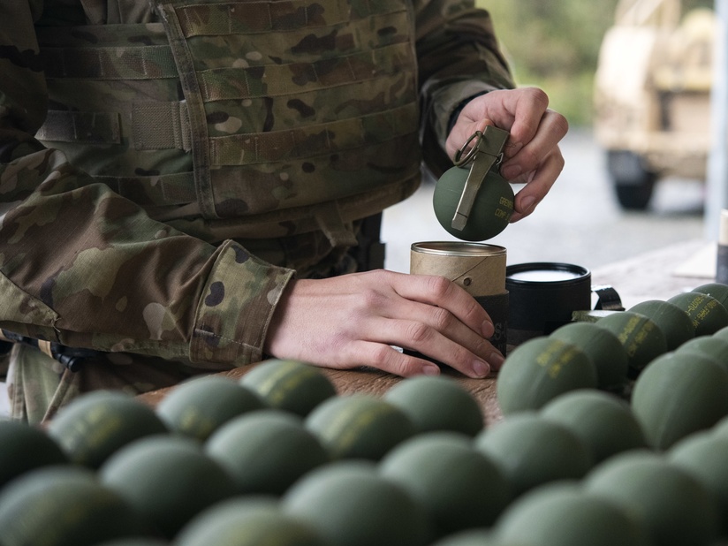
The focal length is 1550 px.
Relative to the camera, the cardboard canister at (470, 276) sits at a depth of 1.34 meters.
